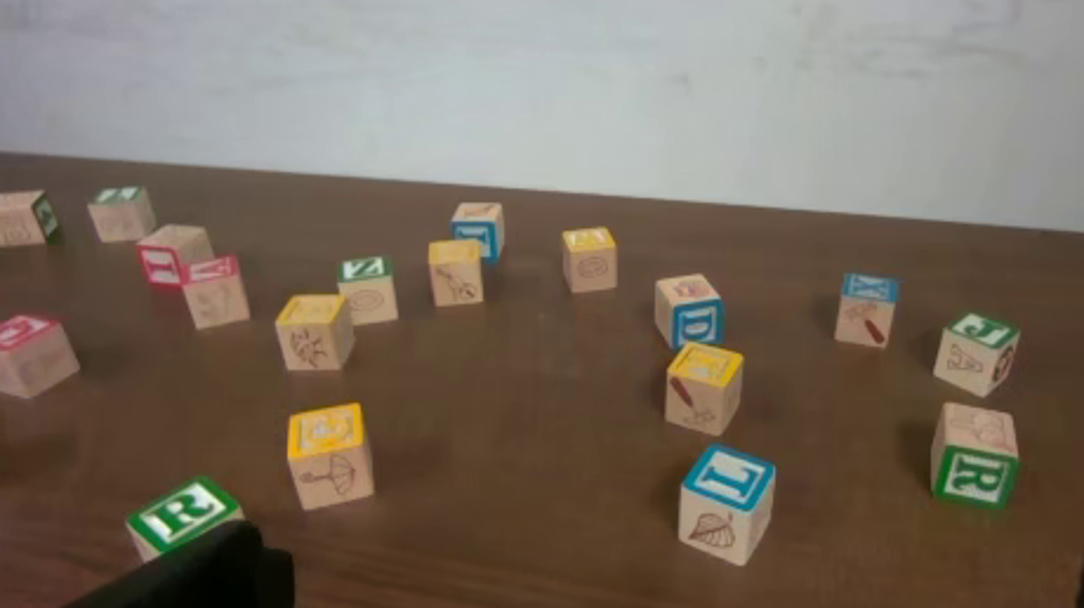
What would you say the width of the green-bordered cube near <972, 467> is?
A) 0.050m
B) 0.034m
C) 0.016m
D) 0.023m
B)
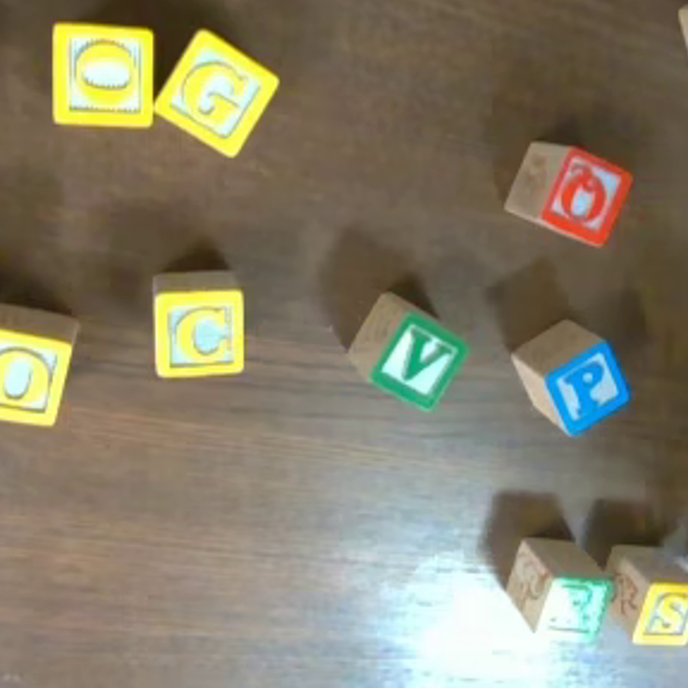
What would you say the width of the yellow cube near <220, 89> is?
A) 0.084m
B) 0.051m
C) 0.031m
C)
